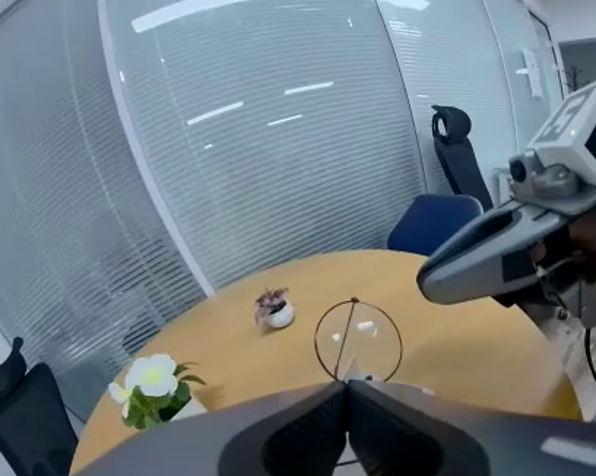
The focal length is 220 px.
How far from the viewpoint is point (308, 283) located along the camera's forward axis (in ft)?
1.948

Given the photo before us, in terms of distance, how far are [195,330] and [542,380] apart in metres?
0.764

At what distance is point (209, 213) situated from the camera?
31.40 inches

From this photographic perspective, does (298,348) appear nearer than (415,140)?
Yes

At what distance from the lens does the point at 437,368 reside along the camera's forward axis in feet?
0.715

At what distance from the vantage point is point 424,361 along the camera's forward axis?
238mm

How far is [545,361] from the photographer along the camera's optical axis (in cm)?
13.7

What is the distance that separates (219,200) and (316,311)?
0.547m

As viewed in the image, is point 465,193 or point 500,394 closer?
point 500,394

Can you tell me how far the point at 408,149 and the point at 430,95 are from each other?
343mm

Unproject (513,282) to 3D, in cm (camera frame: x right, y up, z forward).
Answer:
(12.6, -2.2, 9.0)

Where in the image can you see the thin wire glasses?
(357, 339)

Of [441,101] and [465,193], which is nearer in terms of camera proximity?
[465,193]

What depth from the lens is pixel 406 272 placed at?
0.463 m

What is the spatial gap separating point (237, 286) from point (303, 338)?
0.459 metres

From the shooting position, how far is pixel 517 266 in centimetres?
8.7

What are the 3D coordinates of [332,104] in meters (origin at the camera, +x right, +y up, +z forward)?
(0.116, 0.537, 0.833)

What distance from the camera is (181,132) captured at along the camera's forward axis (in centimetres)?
72.6
